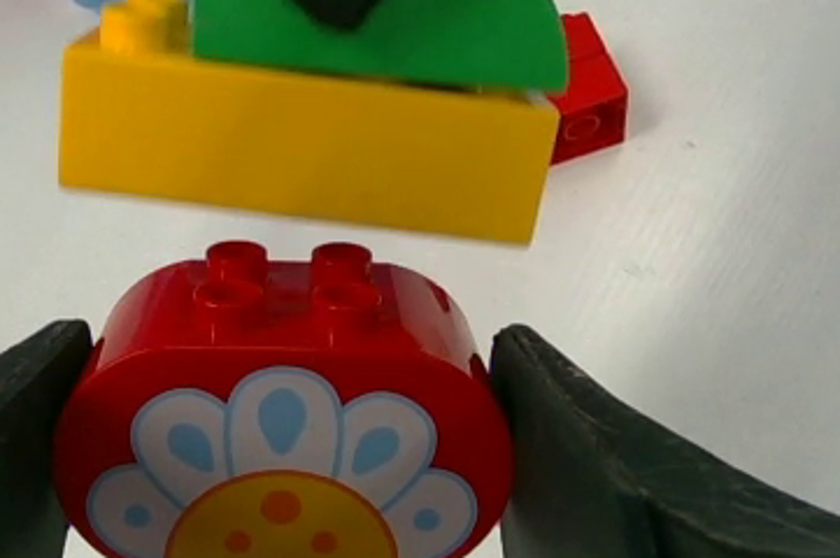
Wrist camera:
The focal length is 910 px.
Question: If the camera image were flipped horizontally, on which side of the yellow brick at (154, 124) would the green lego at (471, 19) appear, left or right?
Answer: left

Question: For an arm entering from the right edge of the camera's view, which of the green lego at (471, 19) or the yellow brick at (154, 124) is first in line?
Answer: the green lego

